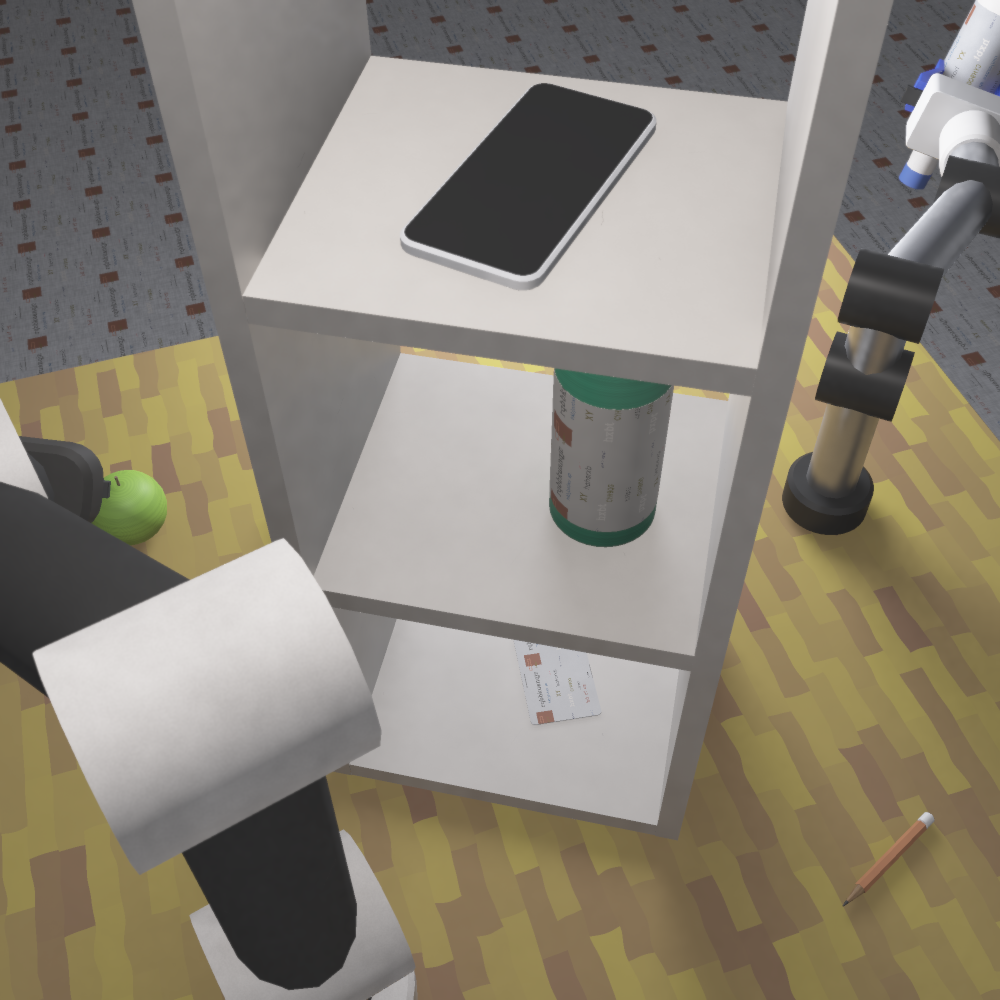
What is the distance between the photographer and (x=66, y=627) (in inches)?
17.99

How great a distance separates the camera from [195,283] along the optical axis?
7.790ft

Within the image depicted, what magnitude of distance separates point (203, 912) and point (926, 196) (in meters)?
2.32

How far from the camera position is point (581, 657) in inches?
36.36

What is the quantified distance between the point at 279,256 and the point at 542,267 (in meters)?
0.12

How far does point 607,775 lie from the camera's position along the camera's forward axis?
2.824ft

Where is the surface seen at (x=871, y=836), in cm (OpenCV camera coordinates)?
(26.4, 24.0, 84.7)

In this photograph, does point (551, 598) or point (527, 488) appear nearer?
point (551, 598)

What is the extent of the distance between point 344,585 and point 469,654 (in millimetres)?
249

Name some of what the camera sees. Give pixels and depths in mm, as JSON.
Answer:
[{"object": "card", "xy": [556, 683], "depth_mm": 909}, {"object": "pencil", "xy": [890, 856], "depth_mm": 829}]

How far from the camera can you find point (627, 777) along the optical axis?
0.86 metres

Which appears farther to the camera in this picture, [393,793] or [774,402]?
[393,793]

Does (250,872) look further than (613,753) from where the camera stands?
No

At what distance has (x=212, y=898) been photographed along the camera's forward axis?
0.55m

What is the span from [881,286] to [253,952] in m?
0.60

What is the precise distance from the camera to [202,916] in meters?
0.67

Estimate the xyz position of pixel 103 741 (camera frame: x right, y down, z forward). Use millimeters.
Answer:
(-134, 81, 401)

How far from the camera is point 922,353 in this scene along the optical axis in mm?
1161
